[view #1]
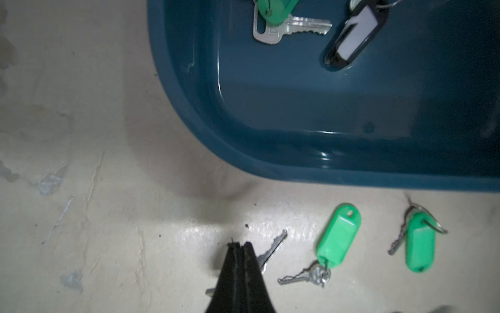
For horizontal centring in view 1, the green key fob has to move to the left.
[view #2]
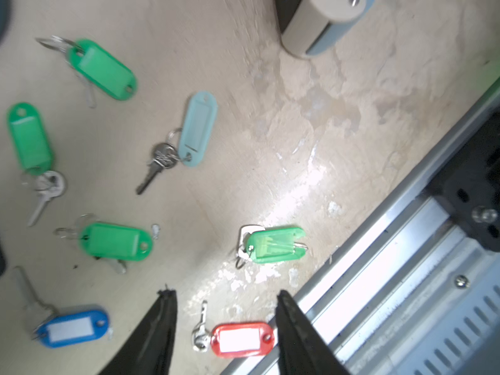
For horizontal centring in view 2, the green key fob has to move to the right.
